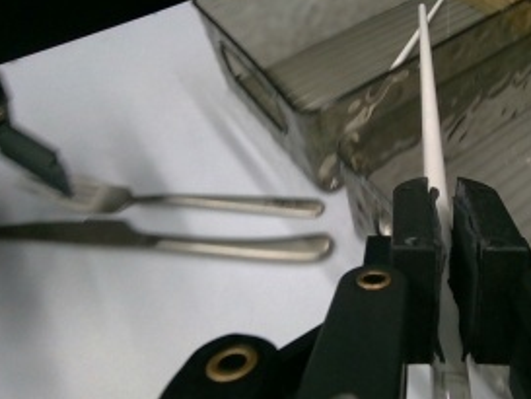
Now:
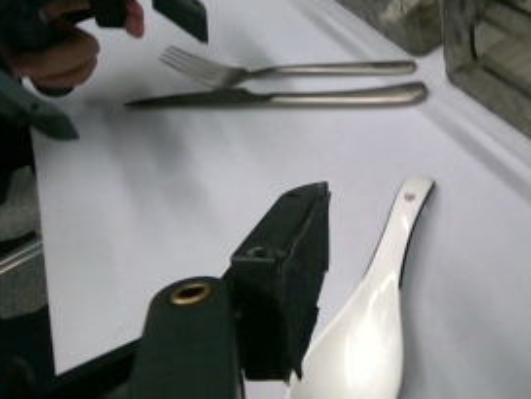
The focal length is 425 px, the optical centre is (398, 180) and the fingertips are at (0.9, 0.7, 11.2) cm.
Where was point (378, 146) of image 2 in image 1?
[275, 320]
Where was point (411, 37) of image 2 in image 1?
[318, 173]
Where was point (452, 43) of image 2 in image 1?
[356, 209]
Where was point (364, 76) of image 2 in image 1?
[266, 217]
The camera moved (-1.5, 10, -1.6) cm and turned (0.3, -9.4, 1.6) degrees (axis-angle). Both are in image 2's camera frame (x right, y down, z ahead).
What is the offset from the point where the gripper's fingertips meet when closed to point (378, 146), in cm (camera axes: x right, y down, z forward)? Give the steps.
Match in image 1: (275, 320)
Lens distortion: small
Corrected for the turn = (275, 320) rotated by (-0.3, 9.4, -1.6) degrees = (351, 320)
Shift in y = 320 - 146 = 174 px
Pixels from centre = 320 - 180 = 140 px
Depth = (focal length * move down - pixels from centre * move ahead) / shift = (425 * 10 - 140 * (-1.6)) / 174 = (4250 - (-224)) / 174 = 4474 / 174 = 25.7 cm
Right of the camera = (x - centre x) * depth / focal length = (378 - 398) * 25.7 / 425 = -1.2 cm
Down from the camera = (y - centre y) * depth / focal length = (146 - 180) * 25.7 / 425 = -2.1 cm
From the fingertips = (right, down, depth) - fingertips = (-1.2, -2.1, 25.7) - (0.9, 0.7, 11.2) = (-2.1, -2.8, 14.5) cm
Would the fingertips close on that exact spot? no
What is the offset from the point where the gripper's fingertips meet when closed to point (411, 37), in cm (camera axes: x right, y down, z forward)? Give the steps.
Match in image 1: (318, 173)
Lens distortion: small
Corrected for the turn = (318, 173) rotated by (-0.3, 9.4, -1.6) degrees = (389, 177)
Shift in y = 177 - 37 = 140 px
Pixels from centre = 177 - 180 = -3 px
Depth = (focal length * move down - pixels from centre * move ahead) / shift = (425 * 10 - (-3) * (-1.6)) / 140 = (4250 - 4.8) / 140 = 4245.2 / 140 = 30.3 cm
Right of the camera = (x - centre x) * depth / focal length = (411 - 398) * 30.3 / 425 = 0.9 cm
Down from the camera = (y - centre y) * depth / focal length = (37 - 180) * 30.3 / 425 = -10.2 cm
From the fingertips = (right, down, depth) - fingertips = (0.9, -10.2, 30.3) - (0.9, 0.7, 11.2) = (0.0, -10.9, 19.1) cm
Would the fingertips close on that exact spot? no
